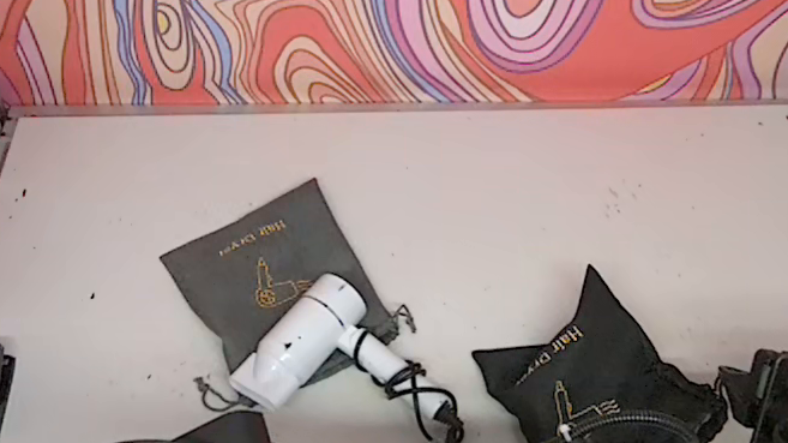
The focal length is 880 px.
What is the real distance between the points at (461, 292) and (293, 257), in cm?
20.4
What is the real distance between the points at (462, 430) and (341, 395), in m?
0.138
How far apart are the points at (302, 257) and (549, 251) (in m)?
0.301
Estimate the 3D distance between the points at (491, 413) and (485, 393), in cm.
2.3
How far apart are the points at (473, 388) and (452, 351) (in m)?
0.050
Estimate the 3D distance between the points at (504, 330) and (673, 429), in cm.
34.6
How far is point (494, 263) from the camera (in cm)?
105.7
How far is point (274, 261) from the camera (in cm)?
104.1
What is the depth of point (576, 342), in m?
0.914
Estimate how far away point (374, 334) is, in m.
0.968
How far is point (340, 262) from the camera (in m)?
1.058
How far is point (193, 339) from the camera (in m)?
0.996
